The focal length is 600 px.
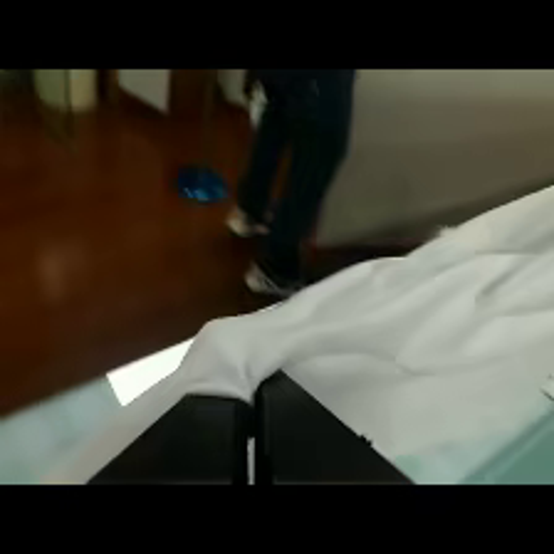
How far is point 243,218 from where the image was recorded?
1841mm
